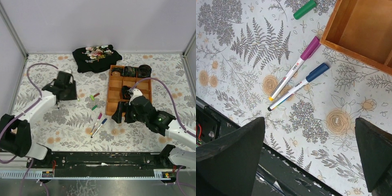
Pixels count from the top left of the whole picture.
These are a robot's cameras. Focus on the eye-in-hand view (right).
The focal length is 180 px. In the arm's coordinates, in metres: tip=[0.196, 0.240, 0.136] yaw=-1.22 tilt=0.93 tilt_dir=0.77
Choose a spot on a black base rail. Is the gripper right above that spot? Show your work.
Black base rail: at (277, 168)
Going straight down, the gripper lands at: (353, 106)
Gap right in the image ~ -0.146 m
Gap up in the image ~ -0.129 m
Image right, in the arm's axes = (cos(yaw), sin(yaw)) = (cos(-1.22), sin(-1.22)) = (0.344, -0.939)
Image up, in the arm's axes = (-sin(yaw), cos(yaw)) = (0.939, 0.344)
Move = gap right * image right + gap up * image up = -0.146 * (0.344, -0.939) + (-0.129) * (0.939, 0.344) = (-0.171, 0.093) m
Target = tip + move = (0.196, 0.240) + (-0.171, 0.093) = (0.025, 0.333) m
Length of the move = sqrt((-0.171)**2 + 0.093**2) = 0.195 m
Lined up (within 0.02 m)? 0.195 >= 0.02, so no
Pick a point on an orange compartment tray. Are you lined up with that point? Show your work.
Orange compartment tray: at (380, 67)
Going straight down, the gripper lands at: (353, 106)
Gap right in the image ~ 0.044 m
Gap up in the image ~ 0.051 m
Image right, in the arm's axes = (cos(yaw), sin(yaw)) = (cos(-1.22), sin(-1.22)) = (0.344, -0.939)
Image up, in the arm's axes = (-sin(yaw), cos(yaw)) = (0.939, 0.344)
Move = gap right * image right + gap up * image up = 0.044 * (0.344, -0.939) + 0.051 * (0.939, 0.344) = (0.063, -0.024) m
Target = tip + move = (0.196, 0.240) + (0.063, -0.024) = (0.259, 0.216) m
Length of the move = sqrt(0.063**2 + (-0.024)**2) = 0.067 m
Lined up (within 0.02 m)? 0.067 >= 0.02, so no
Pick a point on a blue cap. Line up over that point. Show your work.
Blue cap: at (317, 72)
Going straight down, the gripper lands at: (353, 106)
Gap right in the image ~ -0.054 m
Gap up in the image ~ 0.052 m
Image right, in the arm's axes = (cos(yaw), sin(yaw)) = (cos(-1.22), sin(-1.22)) = (0.344, -0.939)
Image up, in the arm's axes = (-sin(yaw), cos(yaw)) = (0.939, 0.344)
Move = gap right * image right + gap up * image up = -0.054 * (0.344, -0.939) + 0.052 * (0.939, 0.344) = (0.030, 0.069) m
Target = tip + move = (0.196, 0.240) + (0.030, 0.069) = (0.226, 0.309) m
Length of the move = sqrt(0.030**2 + 0.069**2) = 0.075 m
Already lined up (within 0.02 m)? 0.075 >= 0.02, so no
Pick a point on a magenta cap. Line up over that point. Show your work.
Magenta cap: at (310, 48)
Going straight down, the gripper lands at: (353, 106)
Gap right in the image ~ -0.067 m
Gap up in the image ~ 0.091 m
Image right, in the arm's axes = (cos(yaw), sin(yaw)) = (cos(-1.22), sin(-1.22)) = (0.344, -0.939)
Image up, in the arm's axes = (-sin(yaw), cos(yaw)) = (0.939, 0.344)
Move = gap right * image right + gap up * image up = -0.067 * (0.344, -0.939) + 0.091 * (0.939, 0.344) = (0.062, 0.094) m
Target = tip + move = (0.196, 0.240) + (0.062, 0.094) = (0.258, 0.334) m
Length of the move = sqrt(0.062**2 + 0.094**2) = 0.113 m
Already lined up (within 0.02 m)? 0.113 >= 0.02, so no
